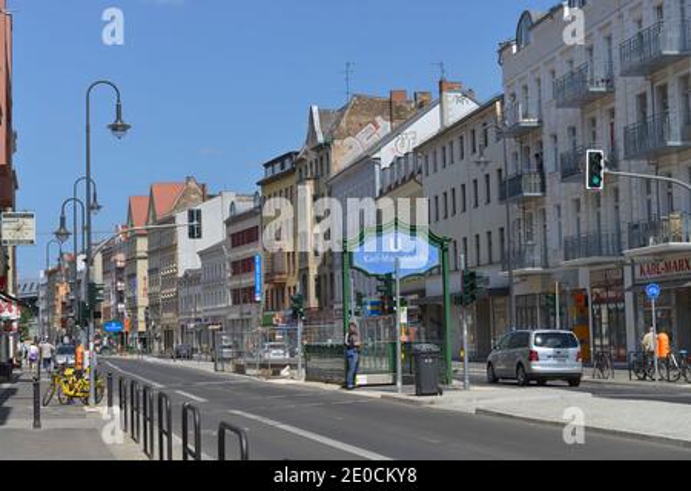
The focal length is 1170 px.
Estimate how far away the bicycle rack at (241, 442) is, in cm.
890.6
